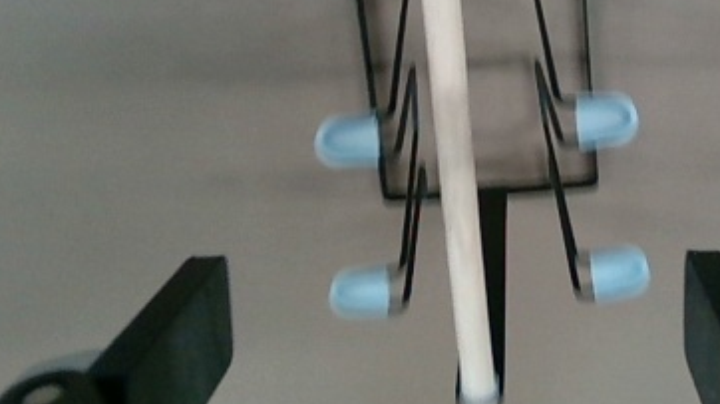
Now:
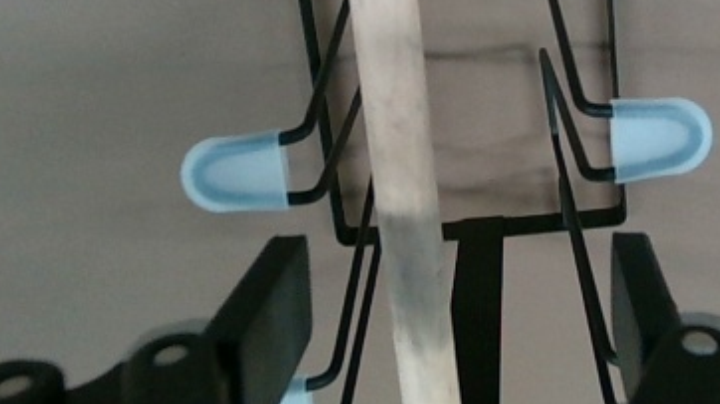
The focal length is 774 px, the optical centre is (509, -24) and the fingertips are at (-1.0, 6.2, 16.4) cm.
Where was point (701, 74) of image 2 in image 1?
[650, 74]
